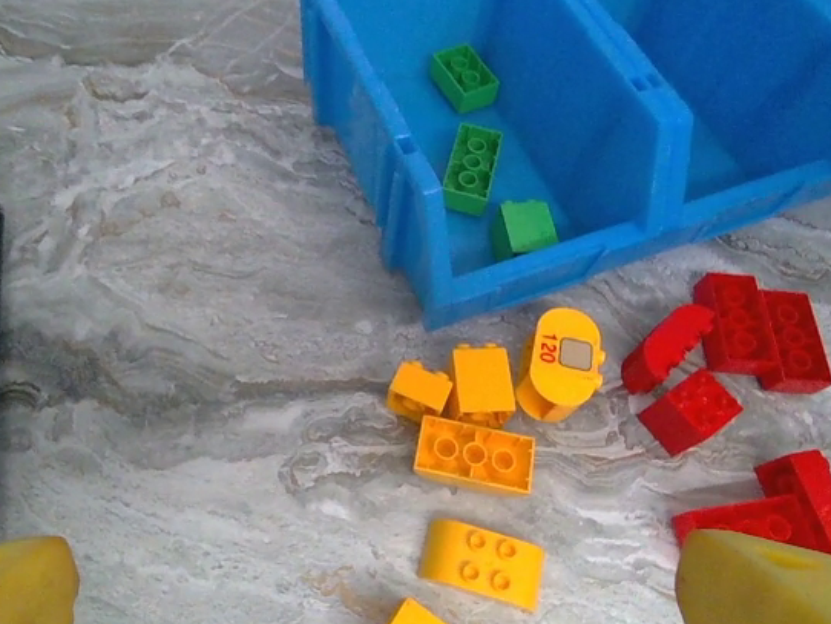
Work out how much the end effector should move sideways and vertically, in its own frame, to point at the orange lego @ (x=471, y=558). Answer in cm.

right by 5, then down by 16

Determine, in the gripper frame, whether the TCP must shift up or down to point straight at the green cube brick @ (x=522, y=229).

down

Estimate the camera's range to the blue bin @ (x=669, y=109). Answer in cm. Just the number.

32

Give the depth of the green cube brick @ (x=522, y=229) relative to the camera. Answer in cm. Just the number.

38

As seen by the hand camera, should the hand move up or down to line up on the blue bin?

up

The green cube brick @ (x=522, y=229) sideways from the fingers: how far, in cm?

right by 9

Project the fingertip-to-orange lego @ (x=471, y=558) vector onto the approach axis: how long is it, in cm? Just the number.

16

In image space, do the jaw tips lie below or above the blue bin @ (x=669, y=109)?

below

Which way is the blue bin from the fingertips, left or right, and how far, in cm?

right by 16

